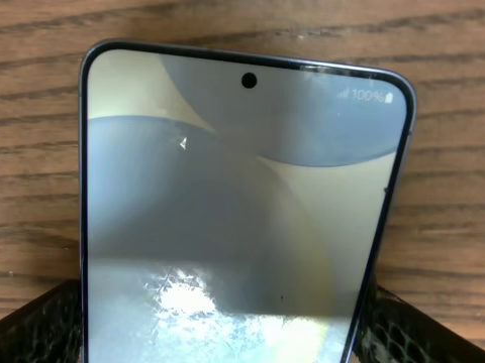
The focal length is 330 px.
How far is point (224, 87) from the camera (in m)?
0.072
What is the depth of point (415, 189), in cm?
8.5
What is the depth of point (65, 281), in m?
0.089
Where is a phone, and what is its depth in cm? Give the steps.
Location: (245, 145)
Endpoints: (81, 201), (390, 201)
Apparent size = 390 - 81 = 309 px
True size ≈ 7.5 cm
Depth = focal length · true size / apparent size = 330 · 7.5 / 309 = 8.0 cm
